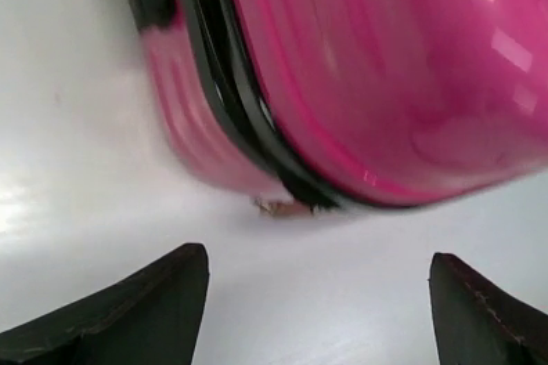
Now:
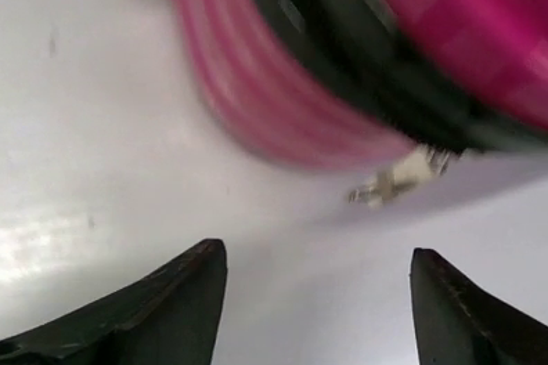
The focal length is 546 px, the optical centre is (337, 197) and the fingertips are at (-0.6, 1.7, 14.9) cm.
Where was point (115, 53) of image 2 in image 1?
[104, 104]
